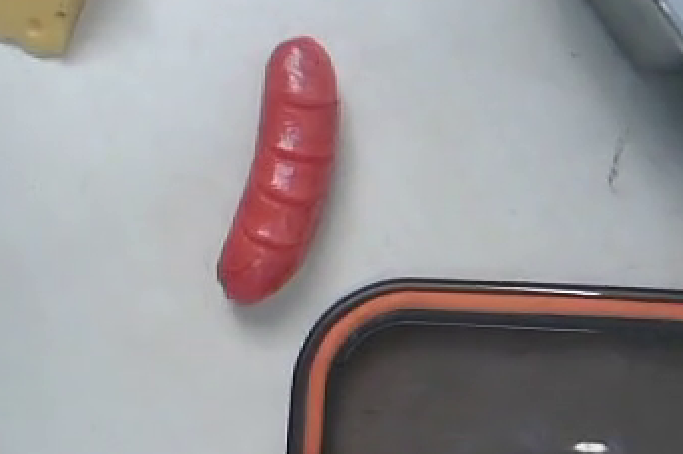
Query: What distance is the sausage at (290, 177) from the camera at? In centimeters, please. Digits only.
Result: 33.2
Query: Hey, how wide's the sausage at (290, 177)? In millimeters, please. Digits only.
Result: 28
